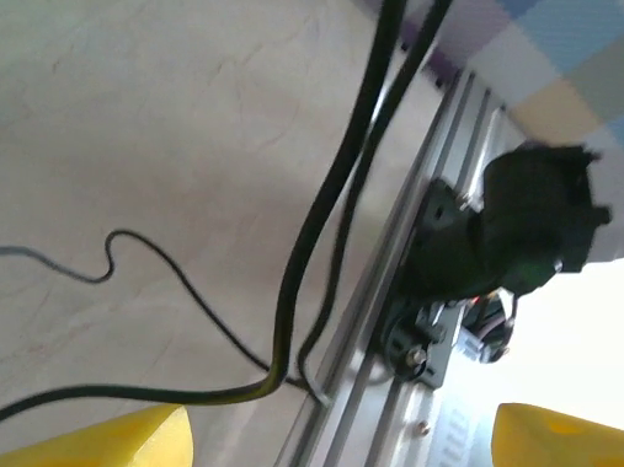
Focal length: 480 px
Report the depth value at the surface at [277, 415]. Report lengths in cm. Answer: 29.3 centimeters from the camera.
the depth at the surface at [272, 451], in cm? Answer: Maybe 28.3 centimeters.
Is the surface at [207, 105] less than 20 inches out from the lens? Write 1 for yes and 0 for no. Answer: 1
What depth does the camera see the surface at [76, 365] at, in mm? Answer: It's about 246 millimeters away.
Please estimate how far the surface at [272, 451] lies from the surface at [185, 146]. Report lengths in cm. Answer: roughly 20.2 centimeters
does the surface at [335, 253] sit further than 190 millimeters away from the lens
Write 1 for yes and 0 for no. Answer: 1
